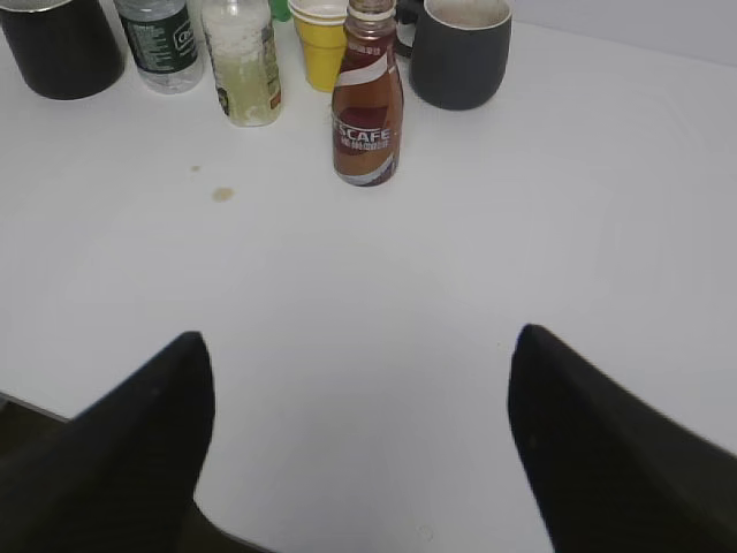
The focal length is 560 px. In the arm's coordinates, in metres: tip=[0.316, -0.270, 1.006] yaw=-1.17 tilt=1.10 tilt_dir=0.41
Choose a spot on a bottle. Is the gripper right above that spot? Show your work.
Bottle: at (366, 95)
Going straight down, the gripper lands: below the image
Gap right in the image ~ 0.005 m
Gap up in the image ~ 0.280 m
Image right, in the arm's axes = (cos(yaw), sin(yaw)) = (cos(-1.17), sin(-1.17)) = (0.390, -0.921)
Image up, in the arm's axes = (-sin(yaw), cos(yaw)) = (0.921, 0.390)
Move = gap right * image right + gap up * image up = 0.005 * (0.390, -0.921) + 0.280 * (0.921, 0.390) = (0.260, 0.105) m
Goal = tip + move = (0.316, -0.270) + (0.260, 0.105) = (0.576, -0.165) m
Length of the move = sqrt(0.260**2 + 0.105**2) = 0.280 m
Lined up (within 0.02 m)? 0.280 >= 0.02, so no
